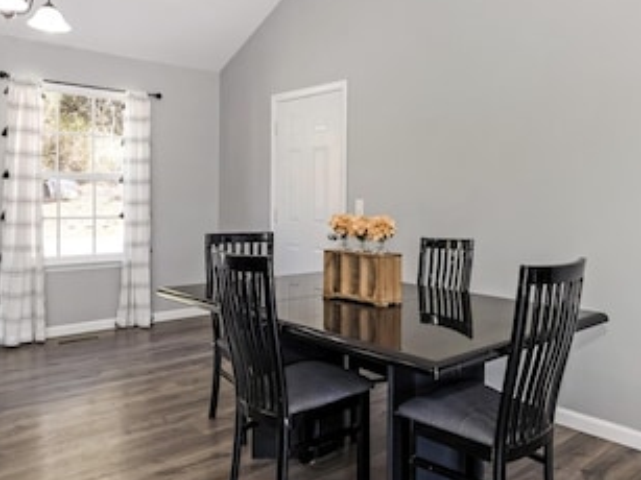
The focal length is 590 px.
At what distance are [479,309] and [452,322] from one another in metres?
0.30

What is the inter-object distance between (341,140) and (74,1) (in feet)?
7.49

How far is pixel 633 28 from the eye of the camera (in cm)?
270

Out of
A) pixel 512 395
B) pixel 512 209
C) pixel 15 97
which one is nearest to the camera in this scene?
pixel 512 395

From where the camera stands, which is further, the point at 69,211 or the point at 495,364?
the point at 69,211

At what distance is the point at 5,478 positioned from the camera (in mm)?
2908

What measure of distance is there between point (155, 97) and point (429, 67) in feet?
9.98

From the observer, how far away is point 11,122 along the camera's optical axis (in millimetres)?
5211

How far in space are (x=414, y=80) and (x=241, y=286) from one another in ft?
7.49

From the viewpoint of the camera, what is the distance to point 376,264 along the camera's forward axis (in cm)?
262

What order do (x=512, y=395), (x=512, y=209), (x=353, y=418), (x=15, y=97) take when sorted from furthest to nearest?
1. (x=15, y=97)
2. (x=512, y=209)
3. (x=353, y=418)
4. (x=512, y=395)

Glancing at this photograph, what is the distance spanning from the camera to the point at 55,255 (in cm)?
557

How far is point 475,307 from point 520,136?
1232 millimetres

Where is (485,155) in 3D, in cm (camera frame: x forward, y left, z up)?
(350, -102, 52)

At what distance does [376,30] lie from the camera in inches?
168

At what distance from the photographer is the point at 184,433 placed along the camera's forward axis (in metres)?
3.31

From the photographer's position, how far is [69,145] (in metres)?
5.59

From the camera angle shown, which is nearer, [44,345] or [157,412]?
[157,412]

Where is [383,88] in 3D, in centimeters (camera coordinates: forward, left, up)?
(423, -47, 110)

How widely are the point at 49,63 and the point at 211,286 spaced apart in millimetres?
3448

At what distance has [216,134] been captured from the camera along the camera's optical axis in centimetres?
631

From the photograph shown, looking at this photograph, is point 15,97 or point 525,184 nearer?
point 525,184

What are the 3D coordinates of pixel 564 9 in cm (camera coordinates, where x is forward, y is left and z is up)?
(300, -133, 125)
